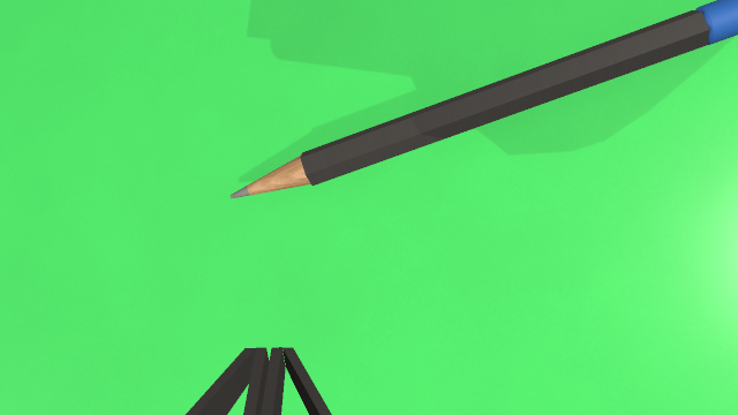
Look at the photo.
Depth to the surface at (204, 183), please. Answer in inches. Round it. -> 7 inches
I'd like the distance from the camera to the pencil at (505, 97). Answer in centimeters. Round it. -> 17 centimeters
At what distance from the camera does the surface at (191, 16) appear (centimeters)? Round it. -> 20 centimeters
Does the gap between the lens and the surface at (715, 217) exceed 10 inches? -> no
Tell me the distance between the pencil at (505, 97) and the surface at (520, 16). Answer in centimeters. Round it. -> 3 centimeters
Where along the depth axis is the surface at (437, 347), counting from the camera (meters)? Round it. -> 0.17 meters
